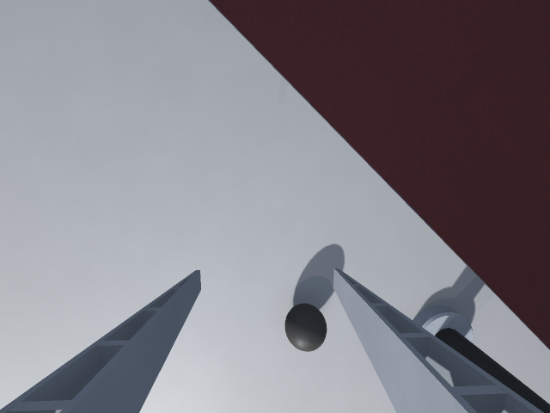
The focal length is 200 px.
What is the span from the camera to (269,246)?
0.951 ft

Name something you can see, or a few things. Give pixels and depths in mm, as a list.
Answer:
- ball (305, 327): 253 mm

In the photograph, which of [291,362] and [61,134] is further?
[291,362]

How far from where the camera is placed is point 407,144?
42.76 inches

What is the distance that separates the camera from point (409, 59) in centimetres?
103.1

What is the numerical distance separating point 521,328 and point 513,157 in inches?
51.58

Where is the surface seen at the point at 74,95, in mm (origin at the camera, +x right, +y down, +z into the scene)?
(-248, -136, 251)

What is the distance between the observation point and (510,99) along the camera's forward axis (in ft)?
3.569

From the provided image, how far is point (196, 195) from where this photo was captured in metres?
0.275

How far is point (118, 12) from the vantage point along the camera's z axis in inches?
9.53

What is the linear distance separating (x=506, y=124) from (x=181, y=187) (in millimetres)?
1671

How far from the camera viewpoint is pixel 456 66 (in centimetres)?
105.0

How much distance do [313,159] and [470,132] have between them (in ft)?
4.400

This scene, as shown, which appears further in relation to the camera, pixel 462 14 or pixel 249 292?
pixel 462 14

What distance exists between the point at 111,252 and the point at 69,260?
0.057 m

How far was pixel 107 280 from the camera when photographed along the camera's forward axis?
0.926 feet

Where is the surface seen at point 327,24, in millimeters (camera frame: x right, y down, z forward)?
(258, -886, 988)

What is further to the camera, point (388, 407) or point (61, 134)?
point (388, 407)
